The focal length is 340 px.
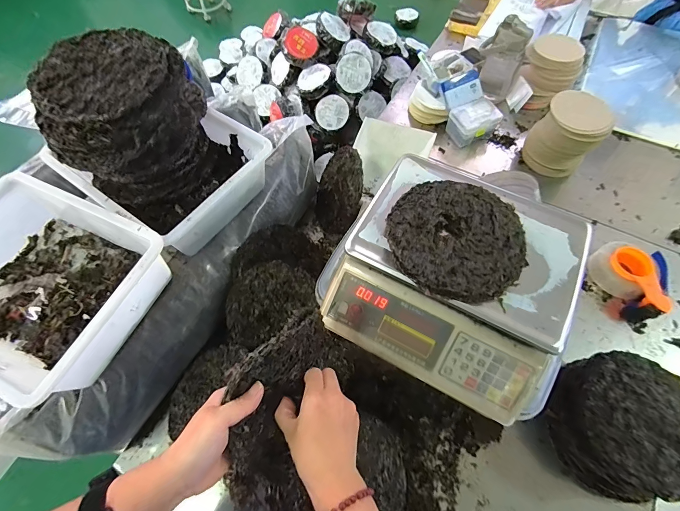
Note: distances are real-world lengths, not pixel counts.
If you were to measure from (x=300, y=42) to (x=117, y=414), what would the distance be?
1.51 metres

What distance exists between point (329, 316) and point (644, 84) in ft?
4.34

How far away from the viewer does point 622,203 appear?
34.29 inches

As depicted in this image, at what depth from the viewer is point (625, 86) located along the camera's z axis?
1144mm

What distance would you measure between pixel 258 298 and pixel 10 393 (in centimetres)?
37.4

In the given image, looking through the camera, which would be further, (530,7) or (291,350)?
(530,7)

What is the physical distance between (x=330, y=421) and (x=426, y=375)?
216 mm

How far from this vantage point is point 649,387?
21.47 inches

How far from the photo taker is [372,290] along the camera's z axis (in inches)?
20.79

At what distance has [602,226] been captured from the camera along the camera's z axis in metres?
0.88

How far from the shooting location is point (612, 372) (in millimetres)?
566

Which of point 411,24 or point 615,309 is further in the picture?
point 411,24

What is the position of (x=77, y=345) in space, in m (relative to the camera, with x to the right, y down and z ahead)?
(-0.355, 0.122, 0.457)

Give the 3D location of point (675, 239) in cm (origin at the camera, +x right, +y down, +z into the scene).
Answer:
(81.1, -4.0, 81.7)

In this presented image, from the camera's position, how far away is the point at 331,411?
1.151ft

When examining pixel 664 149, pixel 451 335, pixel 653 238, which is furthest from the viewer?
pixel 664 149

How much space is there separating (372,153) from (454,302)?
1.709 ft

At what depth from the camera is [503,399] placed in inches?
18.97

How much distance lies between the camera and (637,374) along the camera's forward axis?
556 mm

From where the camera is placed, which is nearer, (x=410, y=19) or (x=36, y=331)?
(x=36, y=331)

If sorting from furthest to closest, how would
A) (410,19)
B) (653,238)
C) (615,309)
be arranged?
(410,19) > (653,238) > (615,309)

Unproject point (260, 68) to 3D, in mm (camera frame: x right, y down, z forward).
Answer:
(-390, -917, 1658)

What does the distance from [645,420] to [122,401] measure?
2.812 feet
